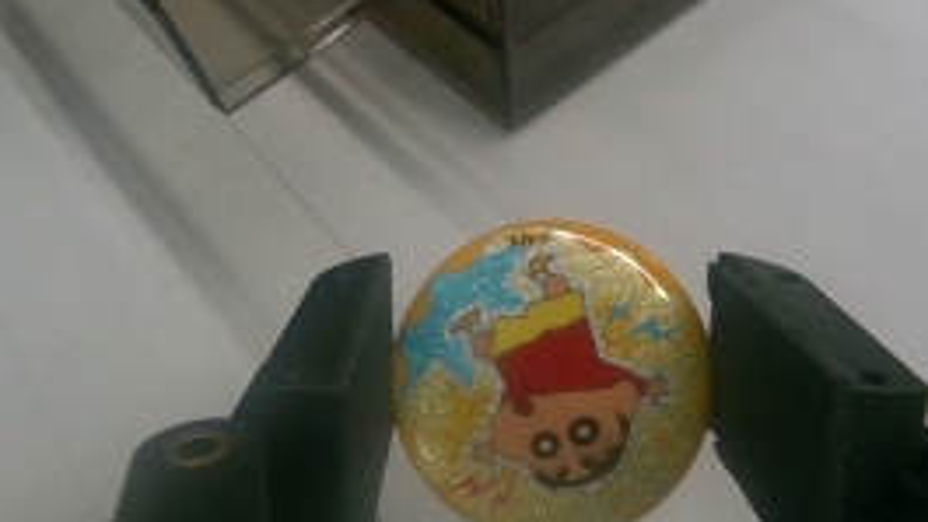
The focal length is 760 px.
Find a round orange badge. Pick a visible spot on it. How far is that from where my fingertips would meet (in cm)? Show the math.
Where the fingertips would meet: pixel (545, 316), depth ≈ 11.2 cm
Round orange badge: pixel (551, 348), depth ≈ 8.5 cm
Ahead = object depth − fingertip depth = 8.5 − 11.2 = -2.7 cm
Right of the fingertips ≈ -0.2 cm
Down from the fingertips ≈ 0.2 cm
Distance = √(ahead² + right² + down²) = √((-2.7)² + (-0.2)² + 0.2²) = 2.7 cm
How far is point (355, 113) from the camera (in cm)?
25.4
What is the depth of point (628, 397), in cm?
8.4
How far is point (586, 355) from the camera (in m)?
0.085
